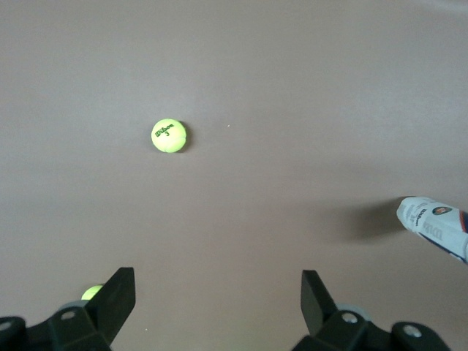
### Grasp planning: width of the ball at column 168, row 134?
68 mm

